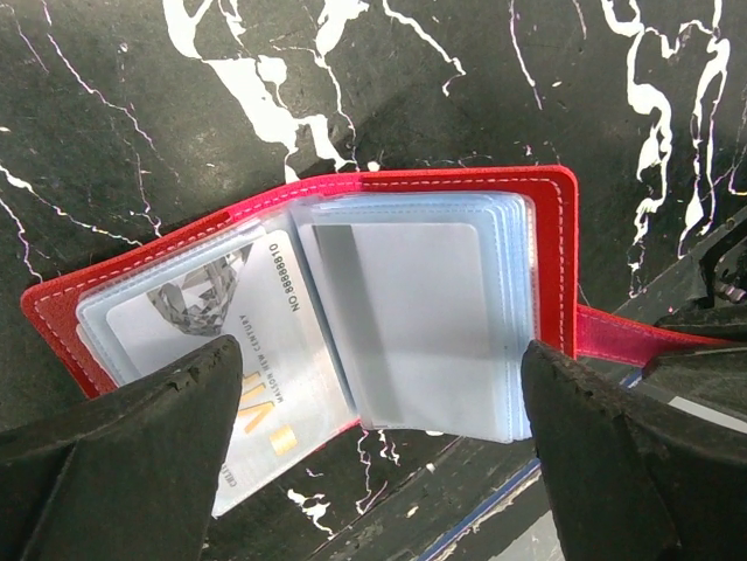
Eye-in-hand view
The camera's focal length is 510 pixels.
Counting only the direction the gripper points, the red card holder seen at (433, 193) is ahead of the jaw tips by 2.6 centimetres.
To center on the red card holder seen at (433, 193), the arm must translate right.
